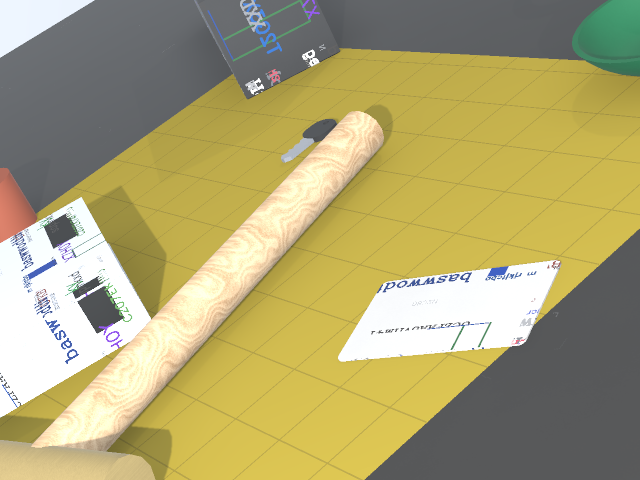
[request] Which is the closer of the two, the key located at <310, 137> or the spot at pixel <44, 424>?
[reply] The spot at pixel <44, 424> is in front.
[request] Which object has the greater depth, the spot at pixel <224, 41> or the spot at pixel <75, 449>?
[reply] The spot at pixel <224, 41>.
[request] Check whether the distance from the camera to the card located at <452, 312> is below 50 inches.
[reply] Yes
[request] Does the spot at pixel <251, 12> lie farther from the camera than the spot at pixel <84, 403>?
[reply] Yes
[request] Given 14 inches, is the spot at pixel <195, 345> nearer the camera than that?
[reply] No
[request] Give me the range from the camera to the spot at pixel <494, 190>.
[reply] It's 25.0 inches away.
